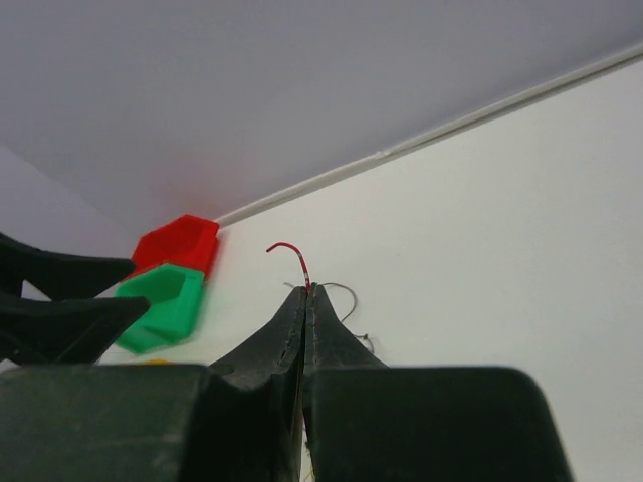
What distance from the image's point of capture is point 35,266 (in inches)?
13.61

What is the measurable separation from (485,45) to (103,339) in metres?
0.561

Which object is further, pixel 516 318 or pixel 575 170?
pixel 575 170

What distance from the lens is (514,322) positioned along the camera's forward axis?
1.237 feet

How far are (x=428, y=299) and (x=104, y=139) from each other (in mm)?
644

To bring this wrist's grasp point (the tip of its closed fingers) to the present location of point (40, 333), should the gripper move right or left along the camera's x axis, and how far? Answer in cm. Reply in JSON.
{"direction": "left", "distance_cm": 20.6}

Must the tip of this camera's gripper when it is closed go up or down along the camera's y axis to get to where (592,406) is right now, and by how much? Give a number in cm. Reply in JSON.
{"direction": "down", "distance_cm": 10.8}

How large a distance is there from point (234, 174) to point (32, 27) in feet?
1.194

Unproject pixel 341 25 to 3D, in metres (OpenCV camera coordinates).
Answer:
(0.023, -0.290, 0.523)

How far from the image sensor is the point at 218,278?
715 millimetres

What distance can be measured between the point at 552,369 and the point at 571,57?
42.3 cm

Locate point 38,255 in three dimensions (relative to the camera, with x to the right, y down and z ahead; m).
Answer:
(-0.251, 0.010, 0.346)

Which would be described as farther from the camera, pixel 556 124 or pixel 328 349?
pixel 556 124

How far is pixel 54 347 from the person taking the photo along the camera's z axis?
0.993 ft

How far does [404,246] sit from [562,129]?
0.239m

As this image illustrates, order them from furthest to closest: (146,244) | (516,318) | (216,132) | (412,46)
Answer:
(146,244) → (216,132) → (412,46) → (516,318)

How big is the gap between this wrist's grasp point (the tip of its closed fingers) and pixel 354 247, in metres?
0.418

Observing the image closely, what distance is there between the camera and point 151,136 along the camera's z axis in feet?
2.329

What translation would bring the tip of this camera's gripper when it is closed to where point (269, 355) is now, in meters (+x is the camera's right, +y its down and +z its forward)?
(-0.006, 0.004, -0.067)

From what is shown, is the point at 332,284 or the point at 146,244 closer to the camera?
the point at 332,284

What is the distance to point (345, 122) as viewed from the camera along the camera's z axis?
64.2 cm

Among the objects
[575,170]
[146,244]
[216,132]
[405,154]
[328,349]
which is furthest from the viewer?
[146,244]

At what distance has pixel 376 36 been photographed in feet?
1.740

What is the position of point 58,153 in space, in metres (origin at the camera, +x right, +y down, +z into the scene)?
(-0.517, -0.177, 0.766)

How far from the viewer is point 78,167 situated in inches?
31.13

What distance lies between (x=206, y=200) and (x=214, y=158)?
12.4cm

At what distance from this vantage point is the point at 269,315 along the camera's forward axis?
58.0 cm
